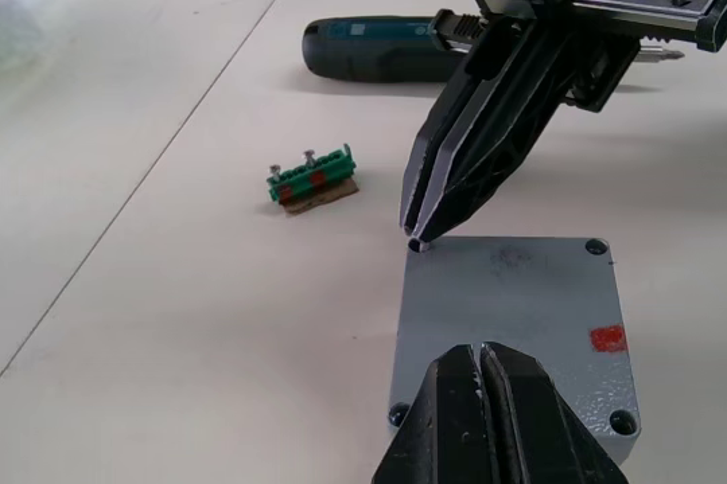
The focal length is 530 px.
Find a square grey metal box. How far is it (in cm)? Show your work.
Pixel: (537, 296)
Opposite edges: (398, 325), (628, 354)
Span in the image = √((628 − 398)² + (354 − 325)²) = 232 px
Actual span ≈ 7.2 cm
Distance = focal length × actual span / span in the image = 530 × 7.2 / 232 = 16.4 cm
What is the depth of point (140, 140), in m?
0.343
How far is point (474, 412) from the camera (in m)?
0.071
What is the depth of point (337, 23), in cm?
34.2
